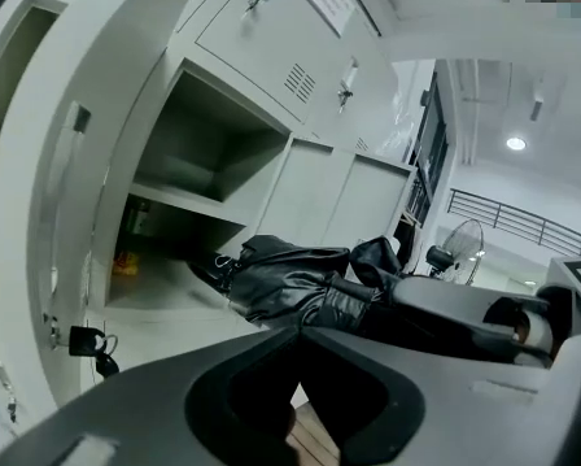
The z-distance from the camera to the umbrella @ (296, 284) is 6 in.
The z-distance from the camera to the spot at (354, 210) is 13 in.
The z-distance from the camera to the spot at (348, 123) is 18 in.
